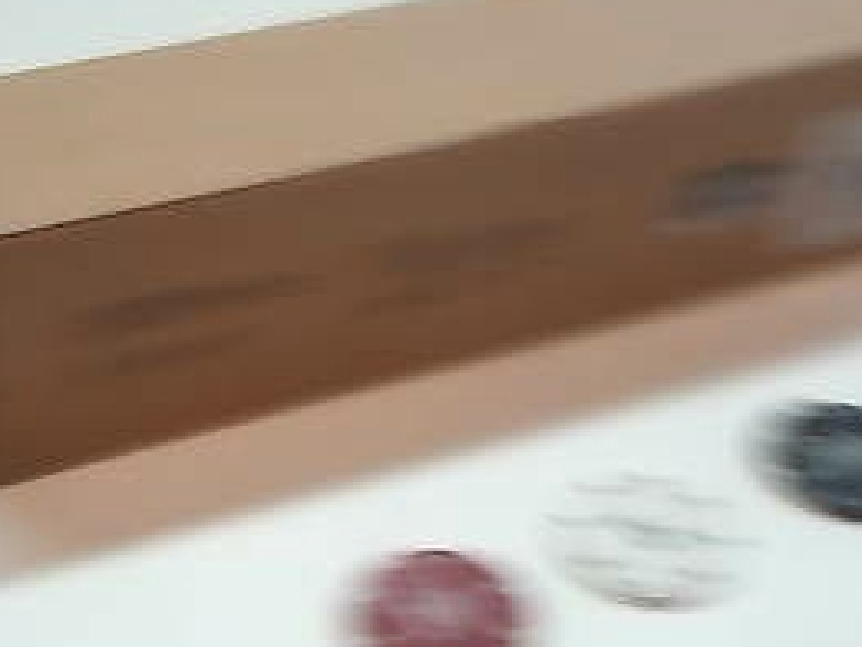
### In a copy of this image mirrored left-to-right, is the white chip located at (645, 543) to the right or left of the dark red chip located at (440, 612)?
left

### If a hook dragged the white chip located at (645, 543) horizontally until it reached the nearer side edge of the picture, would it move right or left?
right

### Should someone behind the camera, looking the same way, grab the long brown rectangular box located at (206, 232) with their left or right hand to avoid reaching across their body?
left

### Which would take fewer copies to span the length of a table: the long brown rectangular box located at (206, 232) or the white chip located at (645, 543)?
the long brown rectangular box

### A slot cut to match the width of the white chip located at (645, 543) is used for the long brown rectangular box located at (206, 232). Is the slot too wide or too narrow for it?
too narrow

